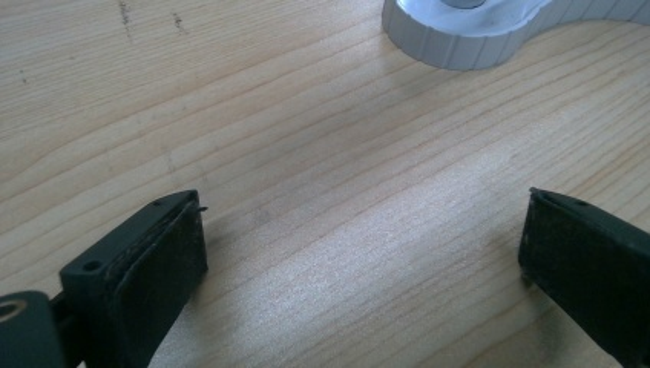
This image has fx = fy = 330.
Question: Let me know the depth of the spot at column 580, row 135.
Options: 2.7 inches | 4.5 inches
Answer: 4.5 inches

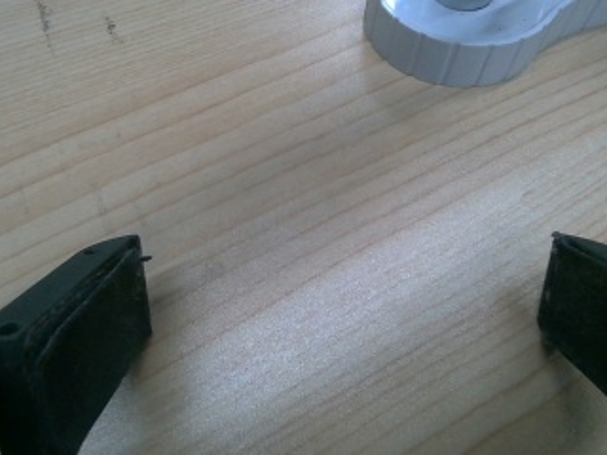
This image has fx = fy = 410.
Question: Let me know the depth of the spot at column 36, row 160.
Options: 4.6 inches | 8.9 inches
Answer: 4.6 inches

